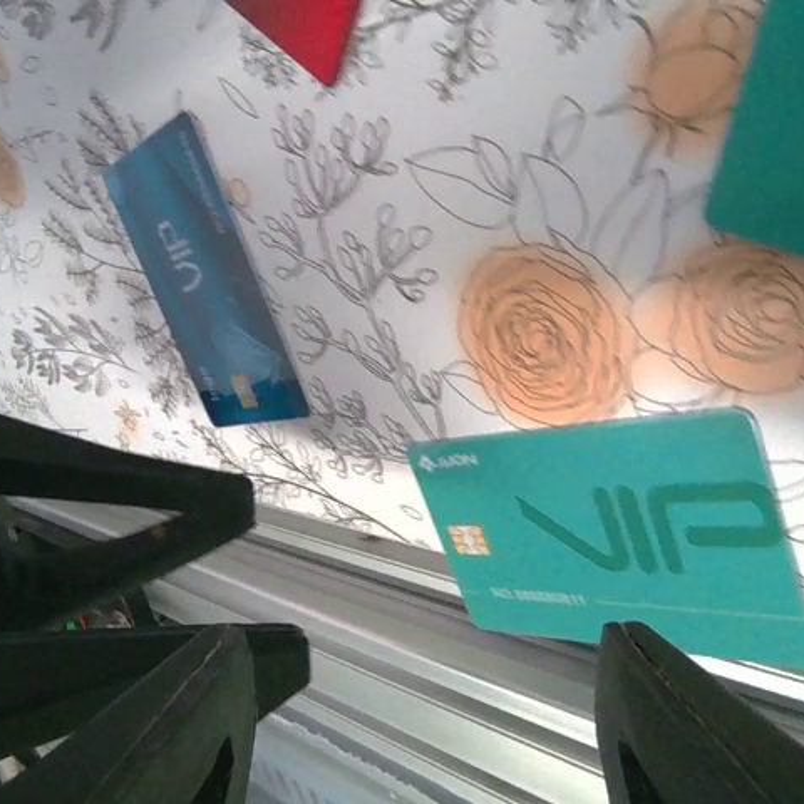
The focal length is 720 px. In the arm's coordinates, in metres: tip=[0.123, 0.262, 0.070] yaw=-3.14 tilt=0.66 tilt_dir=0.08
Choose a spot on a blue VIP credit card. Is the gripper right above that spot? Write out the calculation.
Blue VIP credit card: pixel (163, 185)
Spot straight below the gripper: (642, 455)
Error right in the picture ≈ -0.143 m
Error up in the picture ≈ 0.038 m
Picture right, in the arm's axes = (cos(yaw), sin(yaw)) = (cos(-3.14), sin(-3.14)) = (-1.000, -0.002)
Picture up, in the arm's axes = (-sin(yaw), cos(yaw)) = (0.002, -1.000)
Move = error right * picture right + error up * picture up = -0.143 * (-1.000, -0.002) + 0.038 * (0.002, -1.000) = (0.143, -0.038) m
New position = tip + move = (0.123, 0.262) + (0.143, -0.038) = (0.266, 0.224) m
Length of the move = sqrt(0.143^2 + (-0.038)^2) = 0.148 m
Lined up (within 0.02 m)? 0.148 >= 0.02, so no
